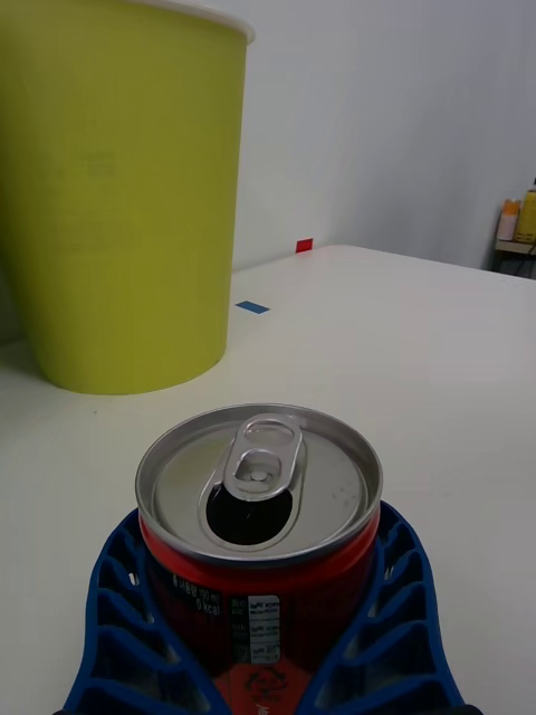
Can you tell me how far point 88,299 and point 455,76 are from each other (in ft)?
3.049

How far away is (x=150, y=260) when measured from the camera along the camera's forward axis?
10.71 inches

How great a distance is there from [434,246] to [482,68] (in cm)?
38.5

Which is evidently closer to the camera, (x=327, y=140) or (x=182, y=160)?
(x=182, y=160)

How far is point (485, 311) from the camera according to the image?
46.7 centimetres

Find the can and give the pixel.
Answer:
[258,535]

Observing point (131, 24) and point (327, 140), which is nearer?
point (131, 24)

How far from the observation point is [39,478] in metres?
0.241

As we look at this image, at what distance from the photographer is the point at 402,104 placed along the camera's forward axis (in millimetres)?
754

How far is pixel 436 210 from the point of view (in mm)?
1012

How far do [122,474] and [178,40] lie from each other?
23.1 cm

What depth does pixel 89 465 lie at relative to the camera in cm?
25.2

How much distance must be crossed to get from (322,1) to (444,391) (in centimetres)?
52.9

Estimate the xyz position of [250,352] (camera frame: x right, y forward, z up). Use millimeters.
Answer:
(-14, 381, 6)

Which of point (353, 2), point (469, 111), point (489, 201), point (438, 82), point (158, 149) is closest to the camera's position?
point (158, 149)

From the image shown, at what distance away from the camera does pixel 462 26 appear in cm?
82.7

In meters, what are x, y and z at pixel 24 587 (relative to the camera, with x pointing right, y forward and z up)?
(-0.102, 0.182, -0.095)

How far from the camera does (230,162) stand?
11.44 inches
